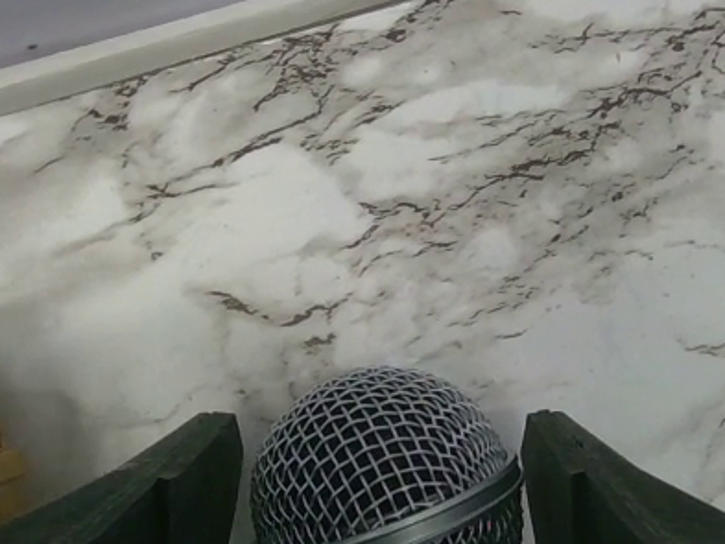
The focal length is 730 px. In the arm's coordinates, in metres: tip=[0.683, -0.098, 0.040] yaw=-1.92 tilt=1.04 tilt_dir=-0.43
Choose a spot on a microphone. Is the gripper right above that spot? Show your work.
Microphone: at (388, 515)
Where the gripper would land: (381, 429)
Offset right in the image ≈ -0.001 m
Offset up in the image ≈ -0.014 m
Image right, in the arm's axes = (cos(yaw), sin(yaw)) = (cos(-1.92), sin(-1.92)) = (-0.342, -0.940)
Image up, in the arm's axes = (-sin(yaw), cos(yaw)) = (0.940, -0.342)
Move = offset right × image right + offset up × image up = -0.001 × (-0.342, -0.940) + (-0.014) × (0.940, -0.342) = (-0.013, 0.006) m
New position = tip + move = (0.683, -0.098) + (-0.013, 0.006) = (0.670, -0.092) m
Length of the move = √((-0.013)² + 0.006²) = 0.014 m
Lined up (within 0.02 m)? 0.014 < 0.02, so yes
